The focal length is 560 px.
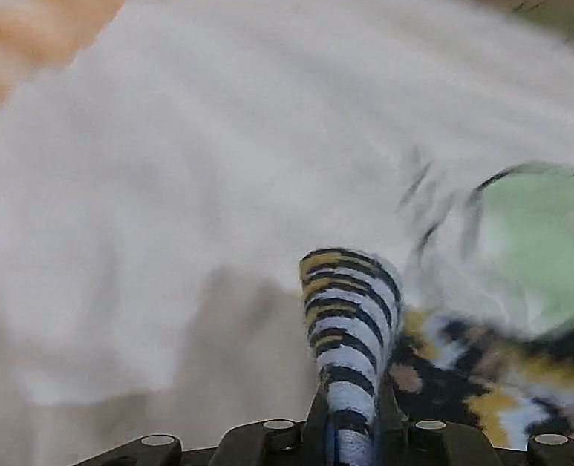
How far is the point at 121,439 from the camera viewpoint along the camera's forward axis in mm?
157

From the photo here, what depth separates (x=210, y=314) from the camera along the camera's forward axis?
0.21 m

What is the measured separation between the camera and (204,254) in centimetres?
23.0

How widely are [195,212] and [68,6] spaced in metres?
0.20

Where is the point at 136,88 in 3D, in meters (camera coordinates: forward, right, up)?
(0.303, -0.087, 0.083)

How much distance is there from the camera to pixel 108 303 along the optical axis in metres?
0.19

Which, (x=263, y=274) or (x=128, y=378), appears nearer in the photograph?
(x=128, y=378)

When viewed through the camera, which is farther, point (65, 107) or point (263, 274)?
point (65, 107)

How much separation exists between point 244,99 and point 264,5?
0.14 metres

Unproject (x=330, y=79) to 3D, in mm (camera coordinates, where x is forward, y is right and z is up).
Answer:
(376, 29, 107)

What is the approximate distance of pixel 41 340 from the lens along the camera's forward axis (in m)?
0.17

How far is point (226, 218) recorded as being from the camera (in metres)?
0.25

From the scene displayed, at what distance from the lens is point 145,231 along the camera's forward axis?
0.748ft

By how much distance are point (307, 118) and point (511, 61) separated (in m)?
0.26

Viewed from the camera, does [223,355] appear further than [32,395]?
Yes

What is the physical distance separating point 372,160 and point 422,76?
0.15 metres

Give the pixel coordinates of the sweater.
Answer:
(350, 340)

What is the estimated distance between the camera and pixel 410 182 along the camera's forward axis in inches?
12.83
